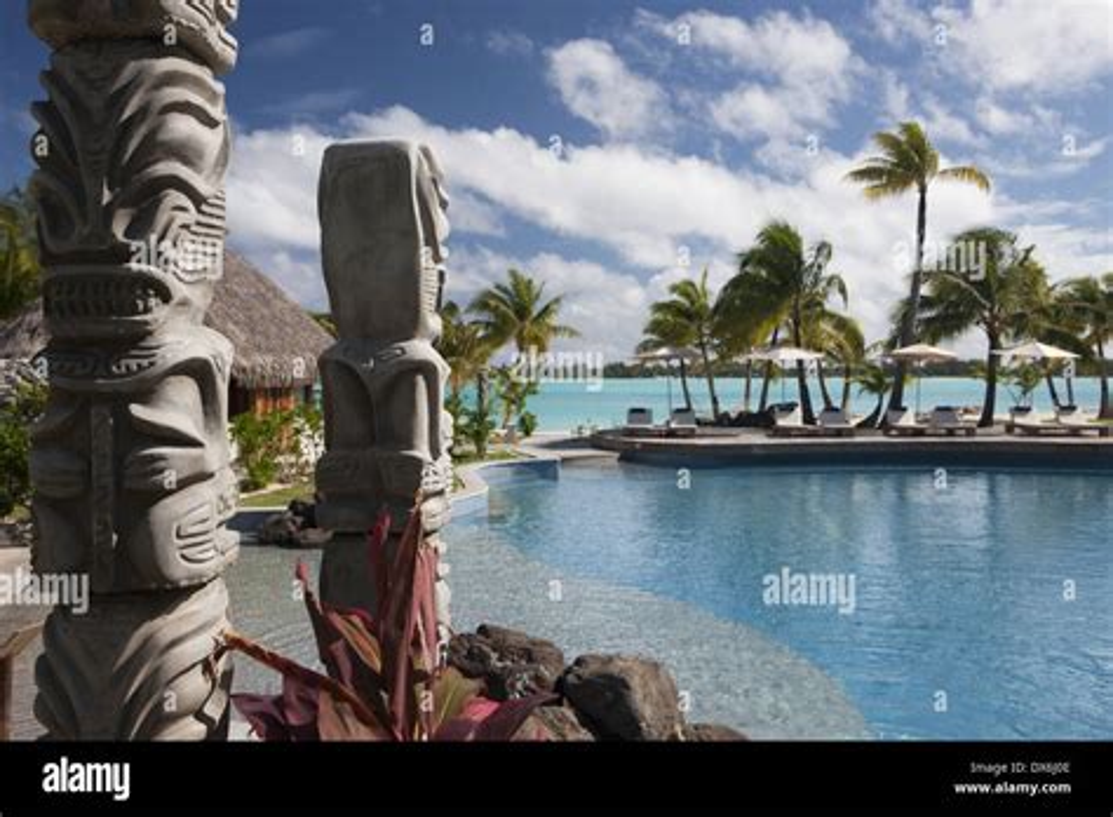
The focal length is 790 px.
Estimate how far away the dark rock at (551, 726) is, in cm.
409.4
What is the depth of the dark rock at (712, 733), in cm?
430.5
